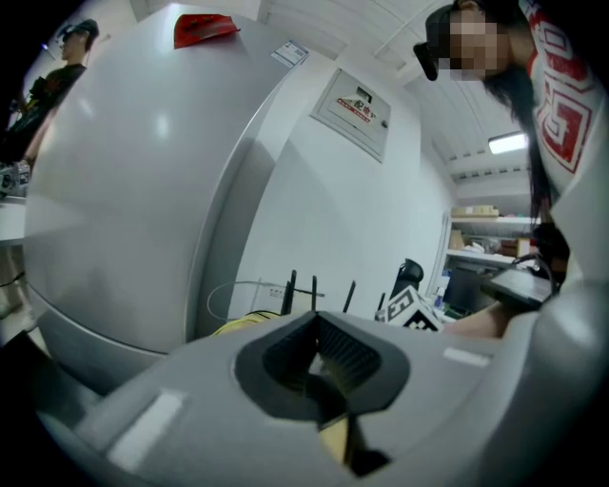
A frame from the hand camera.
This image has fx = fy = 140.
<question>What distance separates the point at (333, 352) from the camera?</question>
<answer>3.1 inches</answer>
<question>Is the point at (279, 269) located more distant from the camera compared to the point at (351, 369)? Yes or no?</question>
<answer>yes</answer>
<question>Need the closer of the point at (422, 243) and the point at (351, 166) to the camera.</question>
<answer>the point at (351, 166)</answer>
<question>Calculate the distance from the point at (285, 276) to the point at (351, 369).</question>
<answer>20.9 inches</answer>
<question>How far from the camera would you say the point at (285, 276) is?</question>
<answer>22.7 inches</answer>
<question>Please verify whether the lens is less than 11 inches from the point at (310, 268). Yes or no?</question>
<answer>no</answer>
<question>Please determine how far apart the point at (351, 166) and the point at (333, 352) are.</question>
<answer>28.6 inches</answer>
